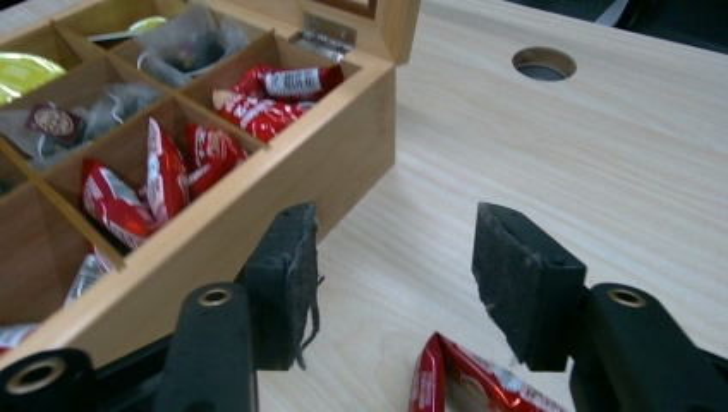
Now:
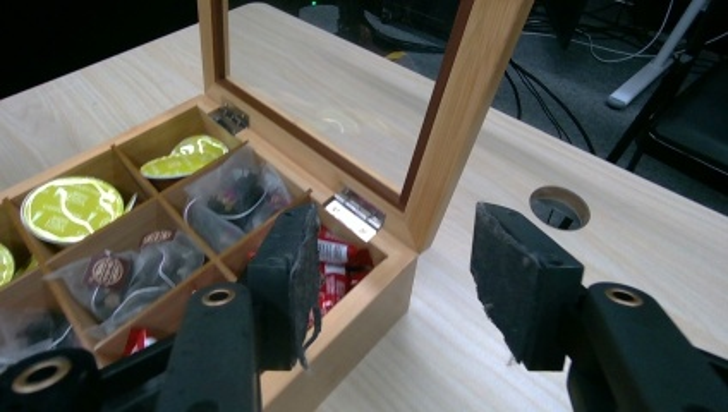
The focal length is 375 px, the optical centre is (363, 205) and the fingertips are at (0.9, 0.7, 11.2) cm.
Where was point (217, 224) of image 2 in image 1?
[175, 75]
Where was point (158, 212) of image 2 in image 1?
[108, 66]
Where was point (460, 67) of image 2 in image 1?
out of view
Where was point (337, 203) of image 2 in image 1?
[304, 41]
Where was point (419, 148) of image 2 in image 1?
out of view
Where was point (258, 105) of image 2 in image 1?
out of view
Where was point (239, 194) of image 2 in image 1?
[198, 49]
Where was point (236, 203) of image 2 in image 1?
[195, 58]
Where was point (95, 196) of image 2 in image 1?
[36, 71]
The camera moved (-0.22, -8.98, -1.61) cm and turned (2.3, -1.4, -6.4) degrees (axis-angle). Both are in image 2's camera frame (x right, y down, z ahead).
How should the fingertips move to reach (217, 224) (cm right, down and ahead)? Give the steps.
Same point in image 1: (175, 75)
Lens distortion: small
With the camera's turn undone = (175, 75) rotated by (-2.3, 1.4, 6.4) degrees = (203, 74)
Disparity in y = 74 - 224 = -150 px
Pixels from centre = 74 - 205 = -131 px
Depth = (focal length * move down - pixels from centre * move ahead) / disparity = (375 * (-8.98) - (-131) * (-1.61)) / (-150) = (-3367.5 - 210.91) / (-150) = -3578.41 / (-150) = 23.9 cm
Right of the camera = (x - centre x) * depth / focal length = (217 - 363) * 23.9 / 375 = -9.3 cm
Down from the camera = (y - centre y) * depth / focal length = (224 - 205) * 23.9 / 375 = 1.2 cm
From the fingertips = (right, down, depth) - fingertips = (-9.3, 1.2, 23.9) - (0.9, 0.7, 11.2) = (-10.2, 0.5, 12.7) cm
Between the fingers? no
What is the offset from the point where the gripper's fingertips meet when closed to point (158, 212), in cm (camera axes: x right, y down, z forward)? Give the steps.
Same point in image 1: (108, 66)
Lens distortion: small
With the camera's turn undone = (108, 66) rotated by (-2.3, 1.4, 6.4) degrees = (140, 59)
Disparity in y = 59 - 212 = -153 px
Pixels from centre = 59 - 205 = -146 px
Depth = (focal length * move down - pixels from centre * move ahead) / disparity = (375 * (-8.98) - (-146) * (-1.61)) / (-153) = (-3367.5 - 235.06) / (-153) = -3602.56 / (-153) = 23.5 cm
Right of the camera = (x - centre x) * depth / focal length = (158 - 363) * 23.5 / 375 = -12.8 cm
Down from the camera = (y - centre y) * depth / focal length = (212 - 205) * 23.5 / 375 = 0.4 cm
From the fingertips = (right, down, depth) - fingertips = (-12.8, 0.4, 23.5) - (0.9, 0.7, 11.2) = (-13.7, -0.3, 12.3) cm
Between the fingers? no
